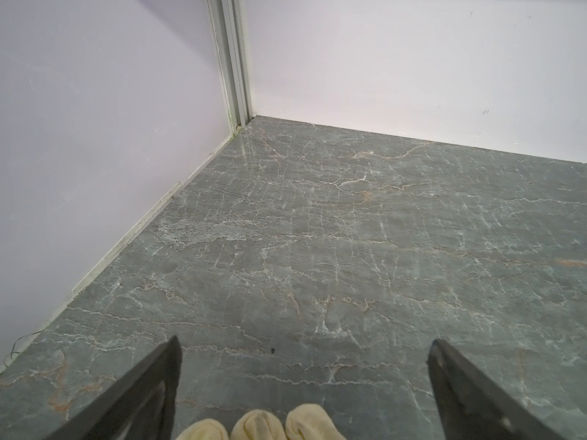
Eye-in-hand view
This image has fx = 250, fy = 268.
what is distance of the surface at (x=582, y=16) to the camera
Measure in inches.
It's 10.7 in away.

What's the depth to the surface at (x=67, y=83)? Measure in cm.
21.3 cm.

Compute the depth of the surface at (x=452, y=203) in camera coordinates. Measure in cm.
28.5 cm from the camera.

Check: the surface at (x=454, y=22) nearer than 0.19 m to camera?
nope

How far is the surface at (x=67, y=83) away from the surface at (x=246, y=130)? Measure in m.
Approximately 0.232 m.

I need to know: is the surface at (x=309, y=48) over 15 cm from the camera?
yep

